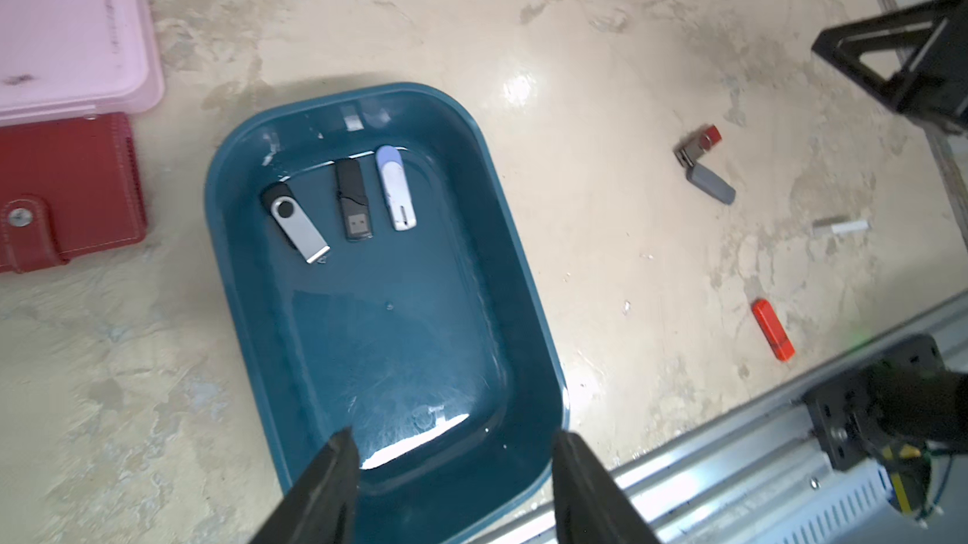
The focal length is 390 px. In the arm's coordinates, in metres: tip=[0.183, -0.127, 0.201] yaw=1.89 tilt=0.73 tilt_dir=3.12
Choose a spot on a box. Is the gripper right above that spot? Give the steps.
Box: pixel (402, 338)
Spot straight below the gripper: (383, 367)
Error right in the picture ~ 0.013 m
Error up in the picture ~ 0.019 m
Picture right, in the arm's axes = (cos(yaw), sin(yaw)) = (cos(1.89), sin(1.89)) = (-0.314, 0.949)
Picture up, in the arm's axes = (-sin(yaw), cos(yaw)) = (-0.949, -0.314)
Move = error right * picture right + error up * picture up = 0.013 * (-0.314, 0.949) + 0.019 * (-0.949, -0.314) = (-0.022, 0.006) m
New position = tip + move = (0.183, -0.127) + (-0.022, 0.006) = (0.161, -0.121) m
Length of the move = sqrt((-0.022)**2 + 0.006**2) = 0.023 m
Lined up (within 0.02 m)? 0.023 >= 0.02, so no
